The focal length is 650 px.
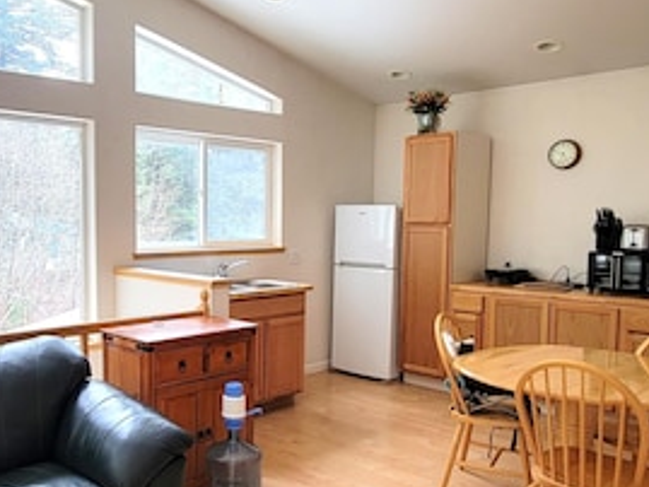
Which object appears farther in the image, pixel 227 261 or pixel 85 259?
pixel 227 261

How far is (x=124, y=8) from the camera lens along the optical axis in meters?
4.35

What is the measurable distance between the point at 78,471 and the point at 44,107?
8.12 feet

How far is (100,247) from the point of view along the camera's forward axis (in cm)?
418

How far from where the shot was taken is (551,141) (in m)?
5.55

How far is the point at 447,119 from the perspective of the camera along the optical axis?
6.08m

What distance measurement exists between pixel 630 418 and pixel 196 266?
294cm

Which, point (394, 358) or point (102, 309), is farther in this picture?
point (394, 358)

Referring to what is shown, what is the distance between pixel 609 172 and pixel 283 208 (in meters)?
2.47

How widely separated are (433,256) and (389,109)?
1673 millimetres

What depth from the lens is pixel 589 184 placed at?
17.6 feet

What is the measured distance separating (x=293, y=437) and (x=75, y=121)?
251 centimetres

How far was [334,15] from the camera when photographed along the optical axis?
475 centimetres

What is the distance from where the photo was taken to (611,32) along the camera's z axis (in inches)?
183

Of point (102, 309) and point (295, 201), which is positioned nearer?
point (102, 309)

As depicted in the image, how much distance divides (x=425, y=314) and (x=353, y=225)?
985mm

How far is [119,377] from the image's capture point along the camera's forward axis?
10.0ft

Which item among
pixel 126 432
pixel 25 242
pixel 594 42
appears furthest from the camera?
pixel 594 42

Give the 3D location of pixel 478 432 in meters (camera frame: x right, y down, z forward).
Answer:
(0.98, 1.27, 4.45)

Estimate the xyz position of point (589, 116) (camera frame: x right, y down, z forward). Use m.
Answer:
(1.93, -0.93, 5.36)

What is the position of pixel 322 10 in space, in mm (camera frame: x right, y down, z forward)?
(-68, -1618, 4702)

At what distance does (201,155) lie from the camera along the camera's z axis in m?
5.00

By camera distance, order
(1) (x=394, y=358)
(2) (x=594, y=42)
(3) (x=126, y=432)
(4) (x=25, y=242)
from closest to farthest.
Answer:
1. (3) (x=126, y=432)
2. (4) (x=25, y=242)
3. (2) (x=594, y=42)
4. (1) (x=394, y=358)
